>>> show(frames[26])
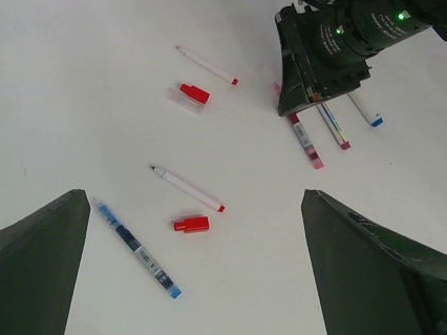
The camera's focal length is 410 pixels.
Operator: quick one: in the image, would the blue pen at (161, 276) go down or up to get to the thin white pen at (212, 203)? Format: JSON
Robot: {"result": "up"}
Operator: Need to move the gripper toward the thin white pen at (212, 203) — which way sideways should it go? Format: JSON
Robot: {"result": "right"}
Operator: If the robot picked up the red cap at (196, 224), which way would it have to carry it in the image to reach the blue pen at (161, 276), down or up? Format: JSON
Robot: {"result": "down"}
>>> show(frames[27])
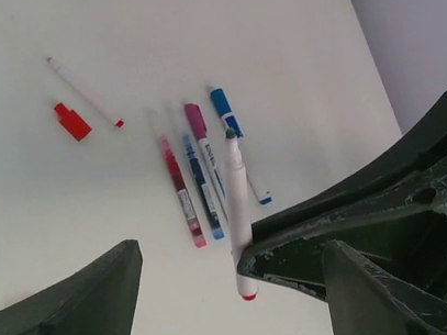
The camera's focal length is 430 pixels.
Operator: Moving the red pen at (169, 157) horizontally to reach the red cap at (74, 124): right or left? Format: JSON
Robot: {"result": "left"}
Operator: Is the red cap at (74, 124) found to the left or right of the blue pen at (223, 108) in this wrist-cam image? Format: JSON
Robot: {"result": "left"}
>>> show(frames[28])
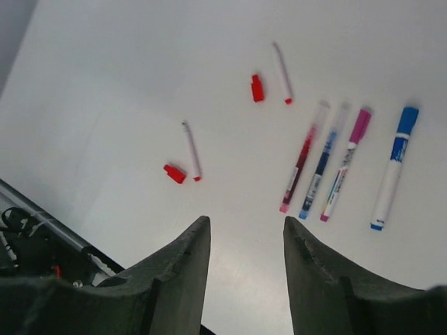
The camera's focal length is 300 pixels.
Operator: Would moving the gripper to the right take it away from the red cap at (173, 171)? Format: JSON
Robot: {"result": true}
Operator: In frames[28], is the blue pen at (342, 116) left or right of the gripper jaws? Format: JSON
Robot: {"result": "right"}
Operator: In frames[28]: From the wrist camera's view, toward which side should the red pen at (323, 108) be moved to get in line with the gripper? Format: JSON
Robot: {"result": "left"}
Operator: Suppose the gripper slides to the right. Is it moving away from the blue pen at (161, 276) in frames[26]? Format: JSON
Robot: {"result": true}
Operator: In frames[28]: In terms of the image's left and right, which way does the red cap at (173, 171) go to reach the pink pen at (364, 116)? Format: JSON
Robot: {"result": "right"}
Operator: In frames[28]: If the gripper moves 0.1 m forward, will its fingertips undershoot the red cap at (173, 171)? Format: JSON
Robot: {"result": true}
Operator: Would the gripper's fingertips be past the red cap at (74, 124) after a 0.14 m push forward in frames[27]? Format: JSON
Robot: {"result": false}
